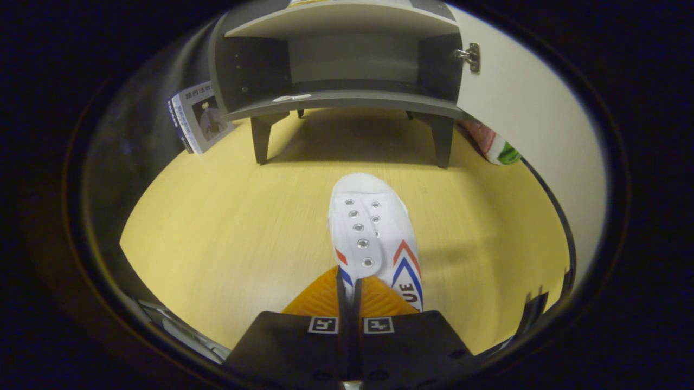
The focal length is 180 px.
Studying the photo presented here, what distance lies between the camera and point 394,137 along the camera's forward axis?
375mm

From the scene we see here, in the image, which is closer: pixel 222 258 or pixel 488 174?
pixel 222 258

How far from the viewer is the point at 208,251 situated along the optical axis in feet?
0.633

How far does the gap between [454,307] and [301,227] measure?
231mm

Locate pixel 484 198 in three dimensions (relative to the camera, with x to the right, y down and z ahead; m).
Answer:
(0.244, -0.007, 0.259)

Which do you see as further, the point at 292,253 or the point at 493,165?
the point at 493,165

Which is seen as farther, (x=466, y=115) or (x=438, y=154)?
(x=438, y=154)

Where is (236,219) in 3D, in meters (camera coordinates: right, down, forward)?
(-0.177, 0.030, 0.232)

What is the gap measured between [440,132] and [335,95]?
0.613ft

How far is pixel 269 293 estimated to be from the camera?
0.552 ft

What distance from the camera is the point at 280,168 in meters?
0.303

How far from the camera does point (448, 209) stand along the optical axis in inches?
9.64

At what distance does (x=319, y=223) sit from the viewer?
0.764 feet

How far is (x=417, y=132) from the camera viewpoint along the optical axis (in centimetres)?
39.9

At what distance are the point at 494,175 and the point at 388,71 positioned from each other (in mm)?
399

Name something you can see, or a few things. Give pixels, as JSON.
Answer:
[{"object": "door", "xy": [520, 108]}, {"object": "cabinet", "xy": [347, 59]}, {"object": "white shoe", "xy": [374, 227]}, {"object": "book", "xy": [198, 116]}]

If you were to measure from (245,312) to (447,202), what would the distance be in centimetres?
34.0

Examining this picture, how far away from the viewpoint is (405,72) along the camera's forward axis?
1.089 ft
